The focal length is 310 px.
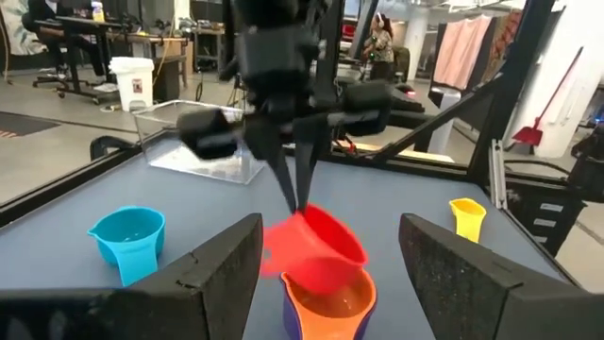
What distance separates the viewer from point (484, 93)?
63.4 centimetres

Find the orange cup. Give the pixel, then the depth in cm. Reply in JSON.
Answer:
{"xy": [328, 301], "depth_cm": 25.7}

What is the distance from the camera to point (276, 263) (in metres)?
0.251

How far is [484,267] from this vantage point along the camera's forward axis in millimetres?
66

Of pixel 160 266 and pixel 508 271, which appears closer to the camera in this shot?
pixel 508 271

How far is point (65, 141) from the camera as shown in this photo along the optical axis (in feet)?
8.770

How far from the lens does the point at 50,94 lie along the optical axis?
12.833ft

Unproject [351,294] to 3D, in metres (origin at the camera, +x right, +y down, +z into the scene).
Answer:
(0.040, 0.103, 0.260)

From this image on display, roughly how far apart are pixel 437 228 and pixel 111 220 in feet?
1.243

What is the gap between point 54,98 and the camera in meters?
3.767

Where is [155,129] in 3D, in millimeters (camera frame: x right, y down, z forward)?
(-273, -79, 556)

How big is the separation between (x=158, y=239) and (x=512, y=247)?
0.508 metres

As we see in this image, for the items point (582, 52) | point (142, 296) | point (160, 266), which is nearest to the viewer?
point (142, 296)

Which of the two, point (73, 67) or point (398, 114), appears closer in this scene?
point (398, 114)

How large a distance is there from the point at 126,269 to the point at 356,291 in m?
0.219

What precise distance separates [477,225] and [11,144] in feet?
11.031

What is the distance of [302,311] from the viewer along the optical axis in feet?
0.804

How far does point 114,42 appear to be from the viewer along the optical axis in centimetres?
406.7
